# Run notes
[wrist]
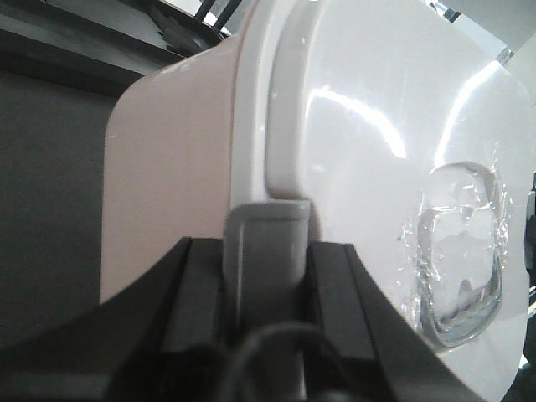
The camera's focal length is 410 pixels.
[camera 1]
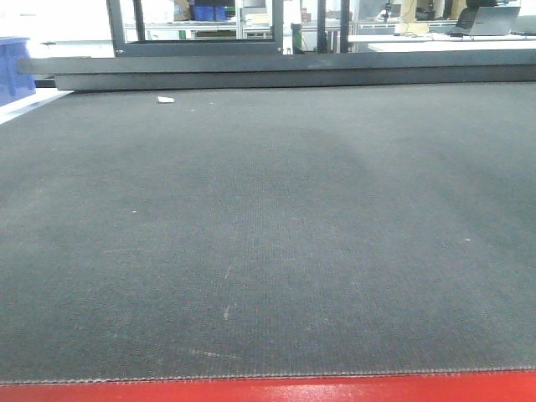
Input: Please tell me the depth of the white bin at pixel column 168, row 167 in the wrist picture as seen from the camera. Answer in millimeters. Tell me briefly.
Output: Close to 140 mm.
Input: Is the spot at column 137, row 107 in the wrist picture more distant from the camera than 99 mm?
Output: yes
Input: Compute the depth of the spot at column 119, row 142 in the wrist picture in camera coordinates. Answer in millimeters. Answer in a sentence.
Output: It's roughly 170 mm from the lens.
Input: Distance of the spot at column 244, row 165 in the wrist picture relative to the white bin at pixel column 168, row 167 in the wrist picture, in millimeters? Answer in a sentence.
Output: They're about 35 mm apart.
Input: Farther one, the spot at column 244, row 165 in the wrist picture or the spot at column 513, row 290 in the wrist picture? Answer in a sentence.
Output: The spot at column 513, row 290 in the wrist picture is more distant.
